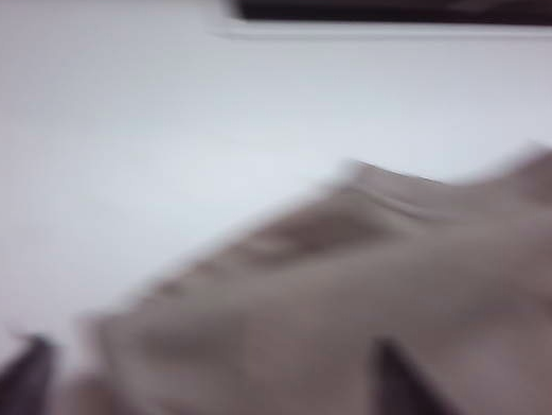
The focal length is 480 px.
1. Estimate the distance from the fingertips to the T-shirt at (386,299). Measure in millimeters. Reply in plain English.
Straight-line range from the fingertips to the T-shirt at (386,299): 171 mm.
